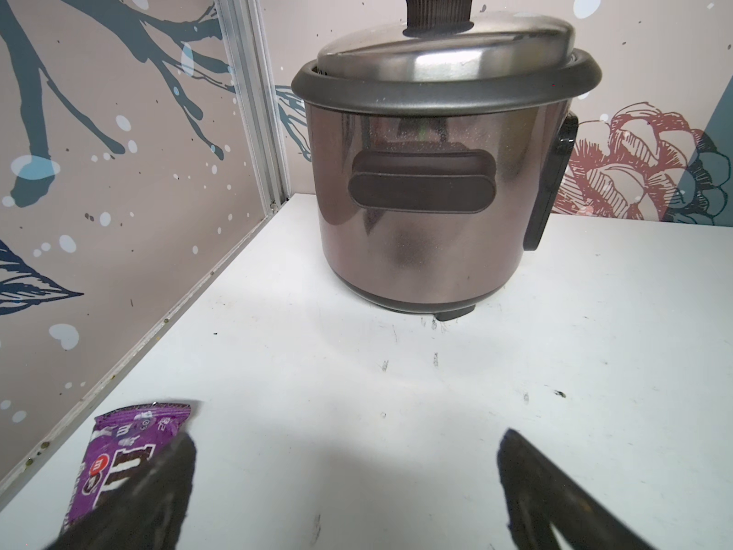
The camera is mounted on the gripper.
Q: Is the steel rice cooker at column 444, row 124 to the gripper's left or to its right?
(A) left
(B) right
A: (B) right
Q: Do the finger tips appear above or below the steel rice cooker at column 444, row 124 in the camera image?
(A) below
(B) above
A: (A) below
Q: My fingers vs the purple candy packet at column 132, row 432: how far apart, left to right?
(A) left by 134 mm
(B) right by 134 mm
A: (A) left by 134 mm
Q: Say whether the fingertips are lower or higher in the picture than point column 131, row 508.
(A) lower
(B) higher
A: (B) higher
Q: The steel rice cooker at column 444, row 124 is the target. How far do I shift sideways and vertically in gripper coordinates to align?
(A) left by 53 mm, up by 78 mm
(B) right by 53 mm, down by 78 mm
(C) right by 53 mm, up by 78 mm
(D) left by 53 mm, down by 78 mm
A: (C) right by 53 mm, up by 78 mm
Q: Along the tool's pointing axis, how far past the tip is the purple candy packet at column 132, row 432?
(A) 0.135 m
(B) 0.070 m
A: (B) 0.070 m
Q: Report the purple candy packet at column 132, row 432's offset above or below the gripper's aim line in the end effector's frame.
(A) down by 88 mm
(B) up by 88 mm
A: (A) down by 88 mm
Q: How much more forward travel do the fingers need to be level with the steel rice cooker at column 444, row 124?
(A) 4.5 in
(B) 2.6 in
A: (A) 4.5 in
